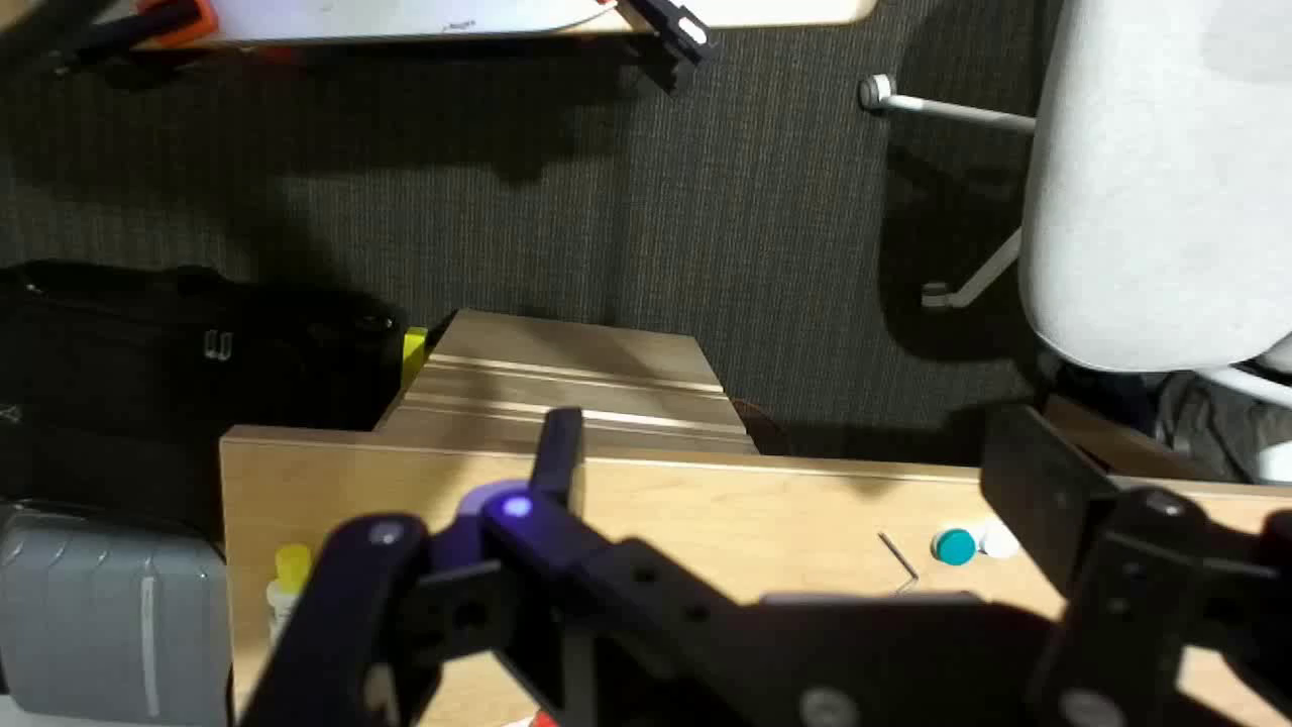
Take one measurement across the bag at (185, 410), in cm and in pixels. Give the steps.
True span ~ 38.5 cm
Edge pixels: (167, 520), (209, 270)
Span in pixels = sqrt((209 - 167)**2 + (520 - 270)**2) = 254 px
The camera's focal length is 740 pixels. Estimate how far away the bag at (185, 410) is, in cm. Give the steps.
Depth = focal length * true span / span in pixels = 740 * 38.5 / 254 = 112.2 cm
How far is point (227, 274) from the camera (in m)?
1.212
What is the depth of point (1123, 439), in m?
1.146
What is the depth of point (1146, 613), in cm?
8.6
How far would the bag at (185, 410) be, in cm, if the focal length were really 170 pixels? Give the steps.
Depth = focal length * true span / span in pixels = 170 * 38.5 / 254 = 25.8 cm
